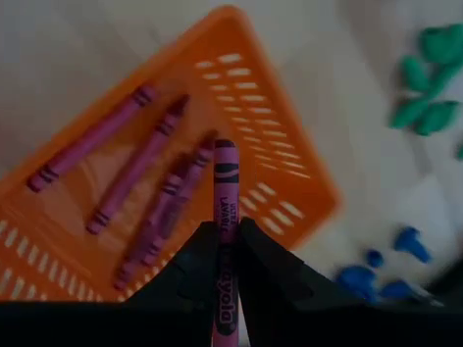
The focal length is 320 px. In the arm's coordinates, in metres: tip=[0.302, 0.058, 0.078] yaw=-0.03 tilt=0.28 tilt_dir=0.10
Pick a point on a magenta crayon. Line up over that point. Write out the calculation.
Magenta crayon: at (224, 196)
Spot straight below the gripper: (174, 164)
Gap right in the image ≈ -0.004 m
Gap up in the image ≈ 0.016 m, ignoring height (the point only appears below the landing spot because of the viewpoint)
Image right, in the arm's axes = (cos(yaw), sin(yaw)) = (cos(-0.03), sin(-0.03)) = (1.000, -0.030)
Image up, in the arm's axes = (-sin(yaw), cos(yaw)) = (0.030, 1.000)
Move = gap right × image right + gap up × image up = -0.004 × (1.000, -0.030) + 0.016 × (0.030, 1.000) = (-0.004, 0.016) m
New position = tip + move = (0.302, 0.058) + (-0.004, 0.016) = (0.298, 0.074) m
Distance to move = √((-0.004)² + 0.016²) = 0.016 m
Lined up to begin with (within 0.02 m)? 0.016 < 0.02, so yes
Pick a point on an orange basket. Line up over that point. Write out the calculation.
Orange basket: at (271, 108)
Spot straight below the gripper: (174, 164)
Gap right in the image ≈ 0.035 m
Gap up in the image ≈ 0.036 m
Image right, in the arm's axes = (cos(yaw), sin(yaw)) = (cos(-0.03), sin(-0.03)) = (1.000, -0.030)
Image up, in the arm's axes = (-sin(yaw), cos(yaw)) = (0.030, 1.000)
Move = gap right × image right + gap up × image up = 0.035 × (1.000, -0.030) + 0.036 × (0.030, 1.000) = (0.036, 0.035) m
New position = tip + move = (0.302, 0.058) + (0.036, 0.035) = (0.338, 0.093) m
Distance to move = √(0.036² + 0.035²) = 0.050 m
Lined up to begin with (within 0.02 m)? 0.050 ≥ 0.02, so no
